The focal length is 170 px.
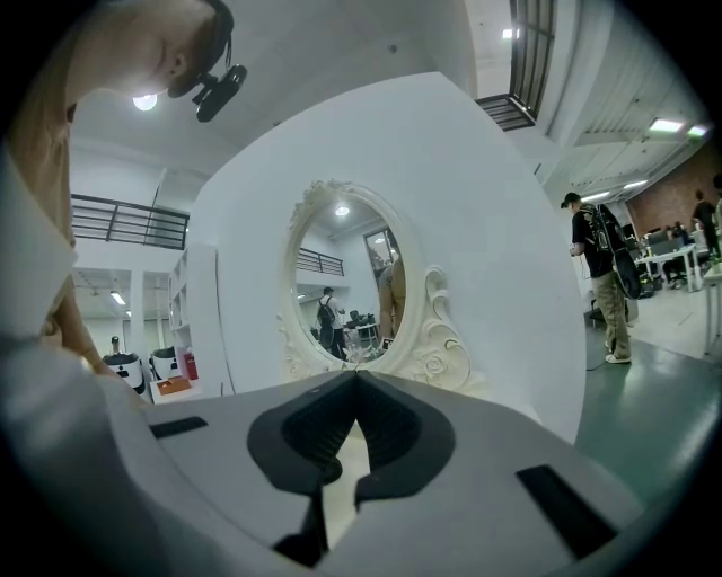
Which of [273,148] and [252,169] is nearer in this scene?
[273,148]

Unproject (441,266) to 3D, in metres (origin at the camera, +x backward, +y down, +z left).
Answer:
(-0.418, -0.052, -0.213)

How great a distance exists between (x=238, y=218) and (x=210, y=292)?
645 mm

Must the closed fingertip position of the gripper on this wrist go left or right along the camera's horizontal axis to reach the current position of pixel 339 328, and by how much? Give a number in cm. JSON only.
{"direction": "left", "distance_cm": 7.2}

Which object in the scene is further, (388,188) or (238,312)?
(238,312)

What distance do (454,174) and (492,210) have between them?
0.15 metres

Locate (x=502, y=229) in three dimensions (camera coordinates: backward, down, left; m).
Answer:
(-0.350, -0.147, -0.366)

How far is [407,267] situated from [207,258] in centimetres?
160.6

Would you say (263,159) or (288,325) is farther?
(263,159)

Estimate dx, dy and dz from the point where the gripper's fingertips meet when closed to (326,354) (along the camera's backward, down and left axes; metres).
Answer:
(-0.504, 0.204, 0.119)

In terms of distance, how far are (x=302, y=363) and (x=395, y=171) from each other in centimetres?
75.3

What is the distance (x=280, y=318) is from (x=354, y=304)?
1.069ft

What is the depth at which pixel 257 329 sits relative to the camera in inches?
33.33

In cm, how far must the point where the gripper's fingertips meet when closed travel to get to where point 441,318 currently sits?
36.1

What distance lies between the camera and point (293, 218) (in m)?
0.63

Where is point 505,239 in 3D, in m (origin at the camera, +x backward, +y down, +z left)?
(-0.346, -0.120, -0.370)

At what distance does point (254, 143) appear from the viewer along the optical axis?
1126 mm

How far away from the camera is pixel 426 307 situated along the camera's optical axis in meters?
0.41

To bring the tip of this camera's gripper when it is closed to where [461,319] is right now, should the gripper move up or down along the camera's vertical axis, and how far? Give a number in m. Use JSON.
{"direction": "down", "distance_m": 0.030}

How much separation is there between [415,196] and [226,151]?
5.59 meters

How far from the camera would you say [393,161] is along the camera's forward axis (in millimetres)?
489

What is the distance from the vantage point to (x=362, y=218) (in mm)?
547

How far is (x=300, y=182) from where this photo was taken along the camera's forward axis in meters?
0.71

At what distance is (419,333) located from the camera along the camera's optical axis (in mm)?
418

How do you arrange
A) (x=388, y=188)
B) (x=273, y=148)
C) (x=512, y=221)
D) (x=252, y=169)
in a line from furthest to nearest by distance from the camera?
1. (x=252, y=169)
2. (x=273, y=148)
3. (x=388, y=188)
4. (x=512, y=221)

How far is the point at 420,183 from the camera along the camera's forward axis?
17.67 inches

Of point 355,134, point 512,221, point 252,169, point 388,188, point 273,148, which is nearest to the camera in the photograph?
point 512,221
